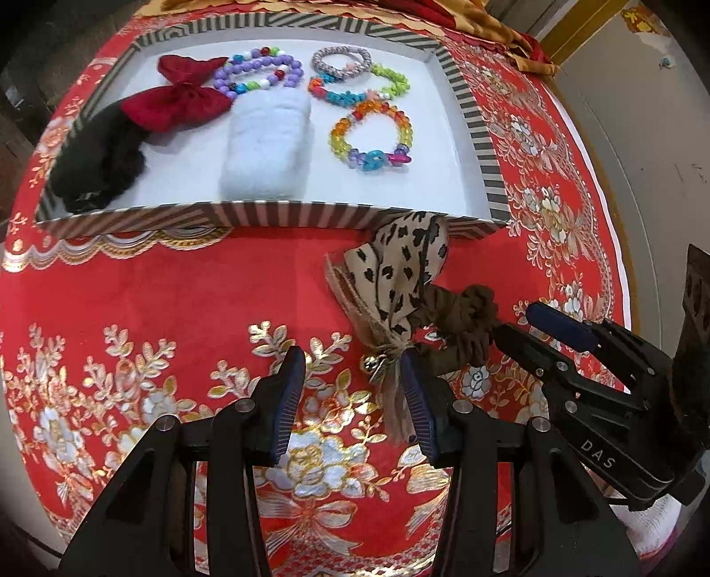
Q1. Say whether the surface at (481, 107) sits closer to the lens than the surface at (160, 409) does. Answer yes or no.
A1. No

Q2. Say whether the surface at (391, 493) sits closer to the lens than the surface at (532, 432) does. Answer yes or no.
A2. No

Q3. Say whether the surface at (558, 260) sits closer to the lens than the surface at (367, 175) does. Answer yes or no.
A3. No

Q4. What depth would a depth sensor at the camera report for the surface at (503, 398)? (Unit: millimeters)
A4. The camera's distance to the surface at (503, 398) comes out to 174 millimetres.

